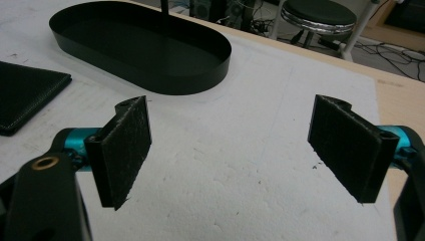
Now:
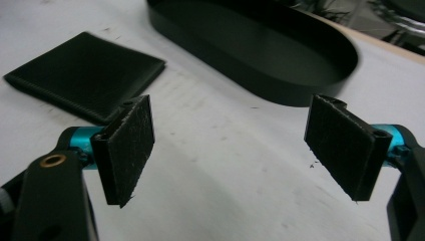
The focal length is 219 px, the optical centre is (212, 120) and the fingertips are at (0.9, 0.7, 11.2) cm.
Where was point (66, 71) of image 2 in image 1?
out of view
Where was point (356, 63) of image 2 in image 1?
[230, 53]
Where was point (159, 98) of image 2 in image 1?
[65, 105]
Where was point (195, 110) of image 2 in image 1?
[98, 110]
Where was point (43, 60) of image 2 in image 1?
out of view
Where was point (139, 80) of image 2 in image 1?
[44, 93]
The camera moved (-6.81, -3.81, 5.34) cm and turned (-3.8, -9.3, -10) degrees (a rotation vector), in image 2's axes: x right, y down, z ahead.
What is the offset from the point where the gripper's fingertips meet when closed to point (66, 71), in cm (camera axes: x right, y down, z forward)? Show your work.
Same point in image 1: out of view, so can't triangulate
Estimated depth ≈ 21.1 cm
Right of the camera ≈ -14.2 cm
Down from the camera ≈ -4.8 cm
Offset = (right, down, depth) − fingertips = (-14.2, -4.8, 21.1) − (0.9, 0.7, 11.2) = (-15.1, -5.5, 9.9) cm
Would closing now pinch that exact spot? no
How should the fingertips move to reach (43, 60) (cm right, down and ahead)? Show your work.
Same point in image 1: out of view, so can't triangulate
Estimated depth ≈ 21.6 cm
Right of the camera ≈ -16.9 cm
Down from the camera ≈ -5.9 cm
Offset = (right, down, depth) − fingertips = (-16.9, -5.9, 21.6) − (0.9, 0.7, 11.2) = (-17.8, -6.6, 10.4) cm
Would closing now pinch that exact spot? no
